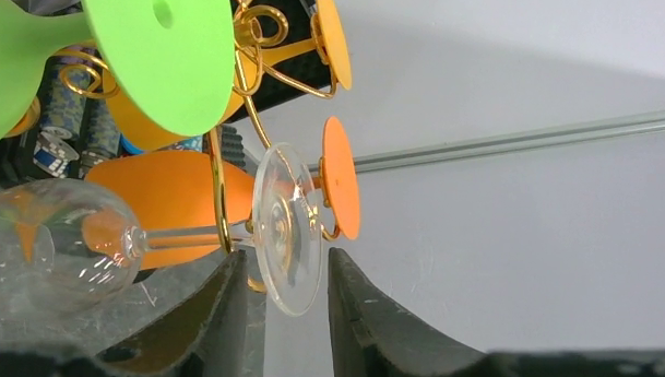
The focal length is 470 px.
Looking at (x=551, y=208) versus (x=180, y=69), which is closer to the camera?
(x=180, y=69)

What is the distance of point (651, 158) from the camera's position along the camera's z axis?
2.841 feet

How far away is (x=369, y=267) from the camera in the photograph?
0.943 metres

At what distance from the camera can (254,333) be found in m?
0.881

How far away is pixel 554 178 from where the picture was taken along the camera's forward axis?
35.57 inches

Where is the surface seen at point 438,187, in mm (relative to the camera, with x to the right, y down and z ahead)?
(210, -1, 965)

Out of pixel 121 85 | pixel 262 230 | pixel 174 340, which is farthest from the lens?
pixel 262 230

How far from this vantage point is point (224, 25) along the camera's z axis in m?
0.163

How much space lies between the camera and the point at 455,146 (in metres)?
0.963

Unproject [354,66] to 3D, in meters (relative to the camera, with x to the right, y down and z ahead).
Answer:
(0.032, -0.190, 0.745)

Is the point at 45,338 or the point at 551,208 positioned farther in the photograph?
the point at 551,208

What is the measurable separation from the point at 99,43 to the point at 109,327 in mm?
511

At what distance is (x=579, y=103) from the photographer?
2.768 feet

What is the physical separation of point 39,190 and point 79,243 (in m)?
0.033

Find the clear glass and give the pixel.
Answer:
(23,250)

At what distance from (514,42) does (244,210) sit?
22.18 inches

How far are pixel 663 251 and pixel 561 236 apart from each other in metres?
0.148

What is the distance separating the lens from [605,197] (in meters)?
0.864
